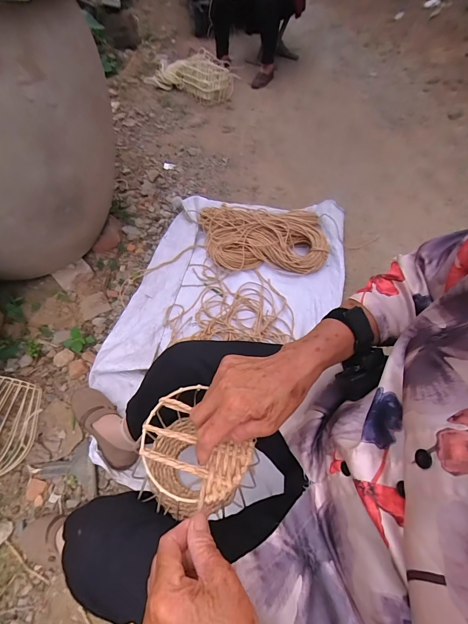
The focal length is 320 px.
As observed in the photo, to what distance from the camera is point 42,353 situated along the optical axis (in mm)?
1055

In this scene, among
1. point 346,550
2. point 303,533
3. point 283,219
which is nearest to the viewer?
point 346,550

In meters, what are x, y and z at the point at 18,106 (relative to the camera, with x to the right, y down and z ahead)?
(-0.465, -0.443, 0.684)

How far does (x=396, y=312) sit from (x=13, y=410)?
1023 millimetres

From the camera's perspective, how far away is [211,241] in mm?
1265

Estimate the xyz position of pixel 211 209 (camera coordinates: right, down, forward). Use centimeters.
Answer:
(-9.4, -43.4, 134.1)

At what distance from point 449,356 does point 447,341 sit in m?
0.015

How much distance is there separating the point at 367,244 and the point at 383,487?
3.927 feet

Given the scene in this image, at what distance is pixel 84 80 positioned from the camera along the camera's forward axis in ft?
2.748

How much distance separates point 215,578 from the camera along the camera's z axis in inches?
9.30

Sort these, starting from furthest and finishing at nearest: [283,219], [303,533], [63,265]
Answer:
[283,219] → [63,265] → [303,533]

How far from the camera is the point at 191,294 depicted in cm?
117.2

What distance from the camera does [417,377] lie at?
265 millimetres

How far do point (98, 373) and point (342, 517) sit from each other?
0.802m

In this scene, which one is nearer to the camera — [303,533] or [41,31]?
[303,533]

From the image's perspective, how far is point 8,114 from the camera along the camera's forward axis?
0.677 metres

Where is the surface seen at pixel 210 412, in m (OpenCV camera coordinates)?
(-0.023, 0.100, 0.317)

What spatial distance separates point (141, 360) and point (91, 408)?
0.599ft

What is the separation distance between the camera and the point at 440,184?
1396 mm

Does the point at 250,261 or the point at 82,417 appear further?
the point at 250,261

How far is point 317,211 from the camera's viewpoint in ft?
4.381

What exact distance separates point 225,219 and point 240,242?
5.63 inches

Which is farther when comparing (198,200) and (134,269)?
(198,200)
